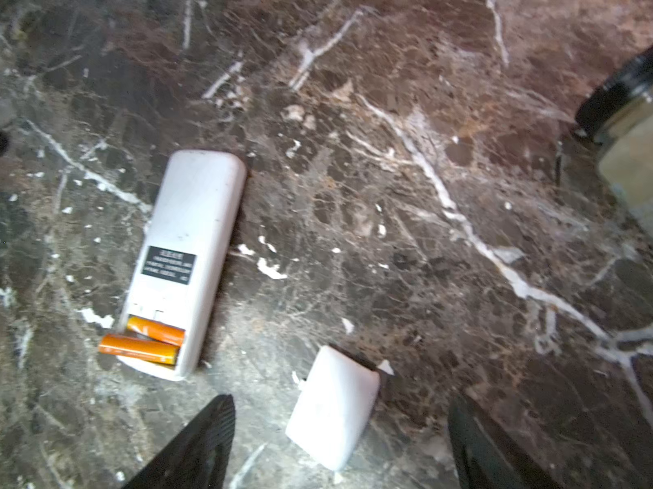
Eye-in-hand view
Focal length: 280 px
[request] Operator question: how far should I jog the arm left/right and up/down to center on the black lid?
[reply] right by 4.7 inches; up by 3.8 inches
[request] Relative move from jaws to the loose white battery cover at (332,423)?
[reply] left by 0.1 inches; down by 1.9 inches; forward by 1.1 inches
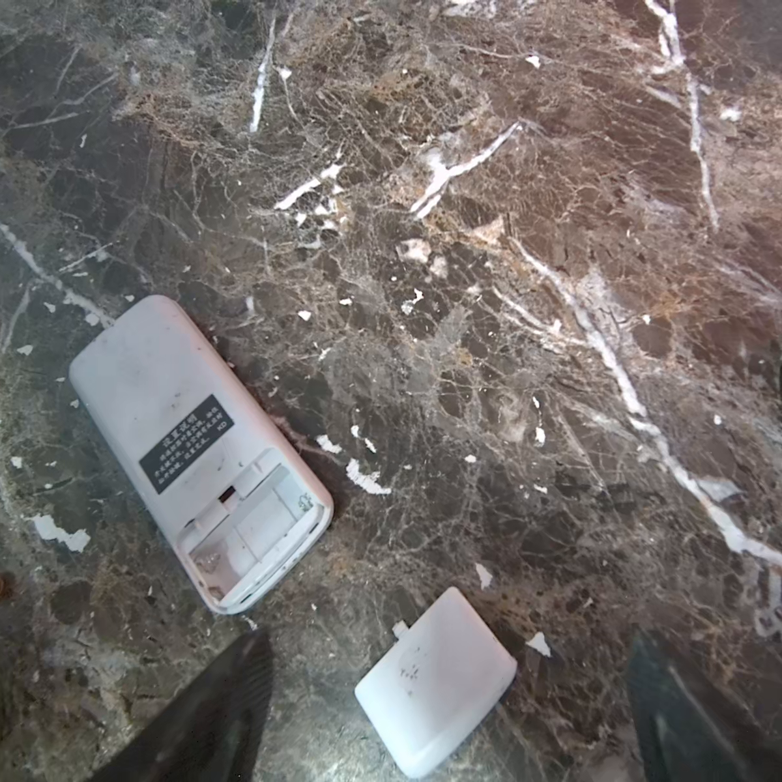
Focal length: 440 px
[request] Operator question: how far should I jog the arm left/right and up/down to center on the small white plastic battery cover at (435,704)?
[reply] left by 0.1 inches; down by 2.4 inches
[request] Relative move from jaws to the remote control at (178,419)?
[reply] left by 4.2 inches; up by 0.1 inches; forward by 3.8 inches
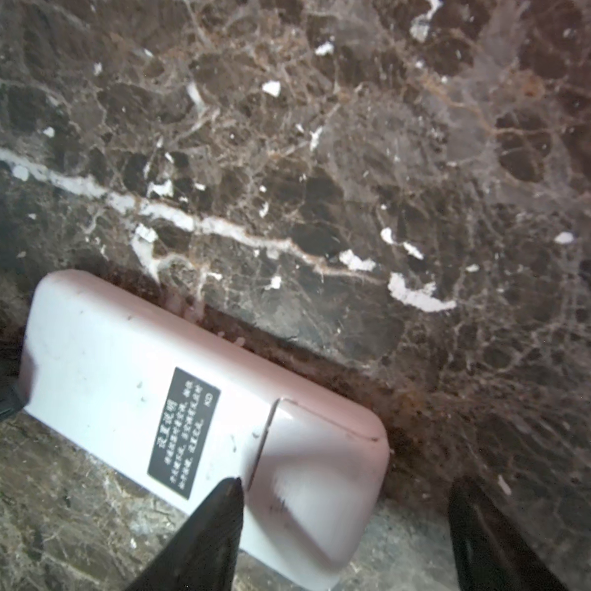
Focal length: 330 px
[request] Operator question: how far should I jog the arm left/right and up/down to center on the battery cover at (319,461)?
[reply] left by 0.2 inches; up by 0.3 inches
